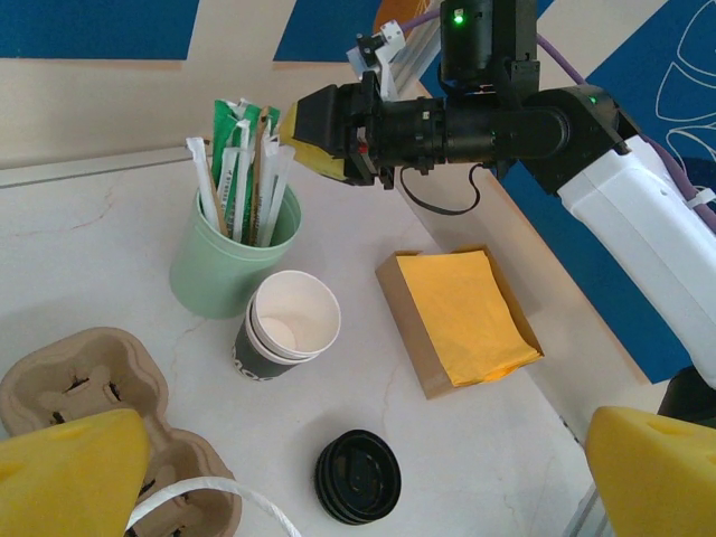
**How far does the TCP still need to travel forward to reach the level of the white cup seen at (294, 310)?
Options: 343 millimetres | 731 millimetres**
343 millimetres

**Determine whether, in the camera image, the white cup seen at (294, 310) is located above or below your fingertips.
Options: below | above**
above

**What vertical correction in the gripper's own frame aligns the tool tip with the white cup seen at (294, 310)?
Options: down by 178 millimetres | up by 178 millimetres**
down by 178 millimetres

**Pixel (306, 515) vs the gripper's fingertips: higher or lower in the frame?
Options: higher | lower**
lower

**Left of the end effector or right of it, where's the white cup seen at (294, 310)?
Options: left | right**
left

